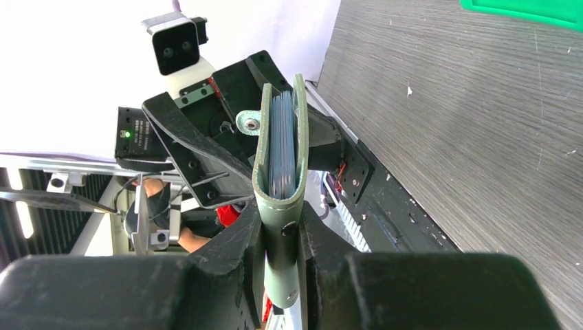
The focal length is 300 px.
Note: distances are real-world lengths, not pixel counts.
1. How far does the spot at (241, 165) sit from the spot at (336, 34)?
19.0 in.
2. Between the spot at (509, 123) and the spot at (336, 34), which is further from where the shot was taken?
The spot at (336, 34).
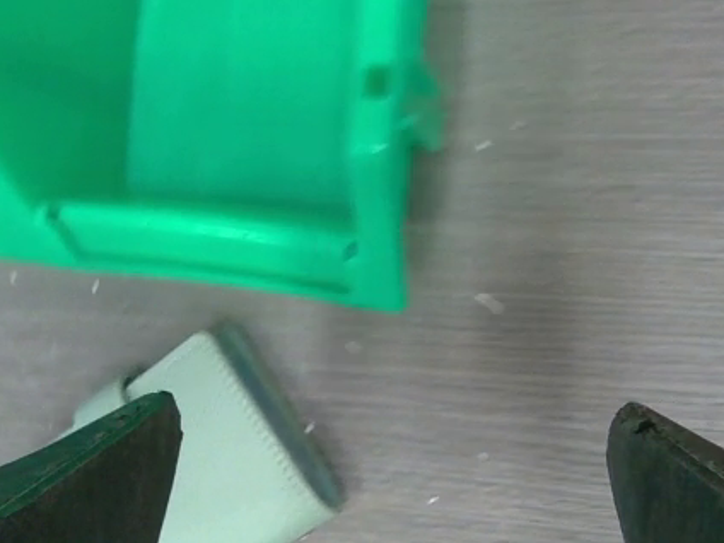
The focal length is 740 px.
3. How far does the spot at (152, 35) sit from the spot at (304, 436)?
5.8 in.
4. Between the spot at (673, 434) and the spot at (14, 245), which is further from where the shot was taken?
The spot at (14, 245).
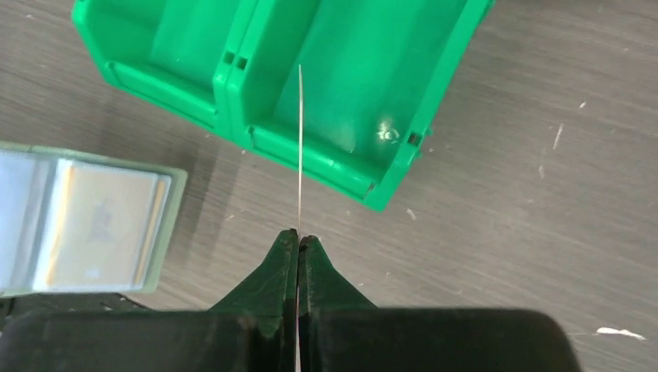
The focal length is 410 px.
5. How far does the spot at (50, 104) sit from the spot at (75, 246)?
7.2 in.
6. Between the spot at (333, 205) and the spot at (75, 246), which is further from where the shot was taken?
The spot at (333, 205).
